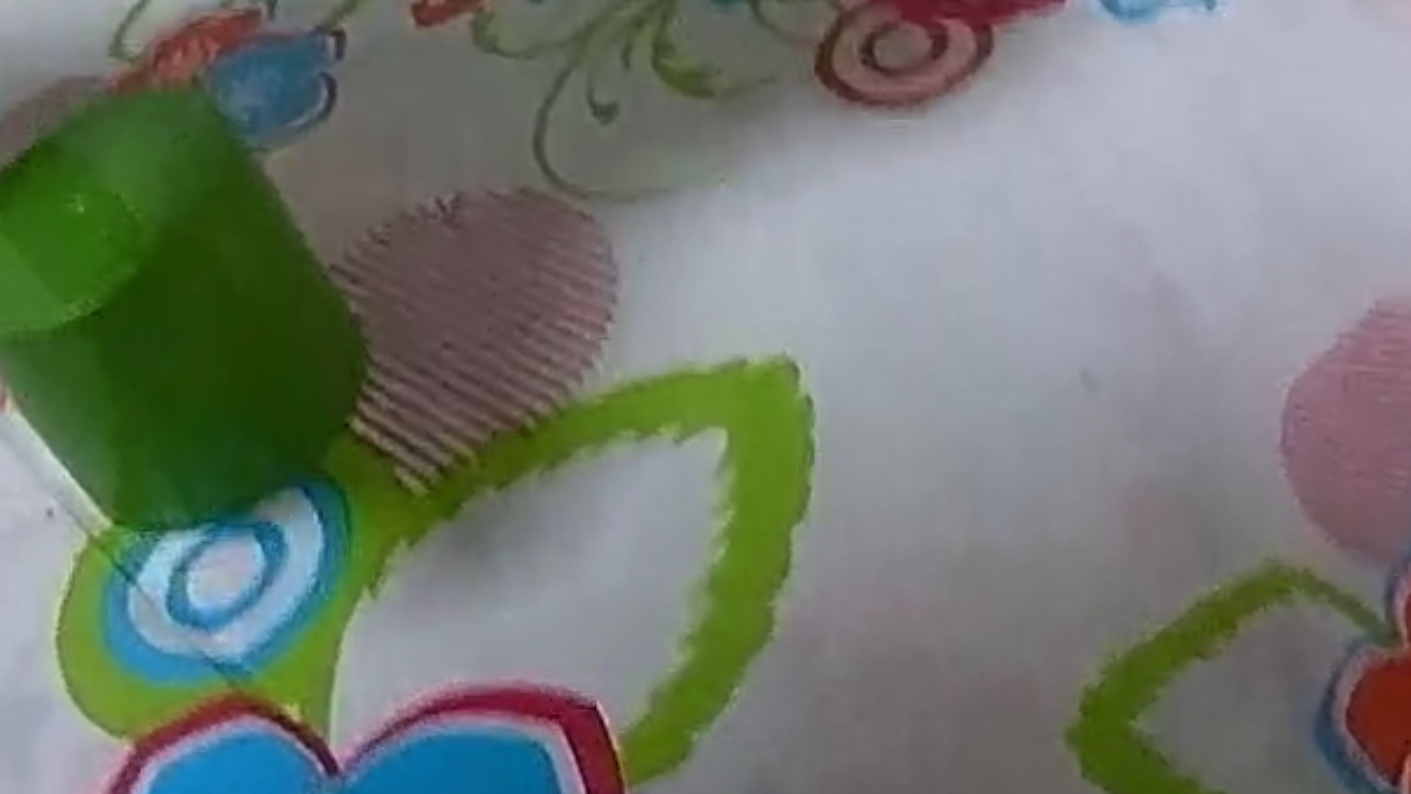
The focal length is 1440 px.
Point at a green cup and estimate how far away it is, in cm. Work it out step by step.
Location: (169, 324)
Opposite edges: (18, 403), (298, 228)
Span in pixels = √((298 − 18)² + (403 − 228)²) = 330 px
True span ≈ 4.7 cm
Distance from the camera = focal length × true span ÷ span in pixels = 1440 × 4.7 ÷ 330 = 20.5 cm
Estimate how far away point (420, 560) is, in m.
0.197
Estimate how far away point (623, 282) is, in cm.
21.6
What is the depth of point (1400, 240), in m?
0.175
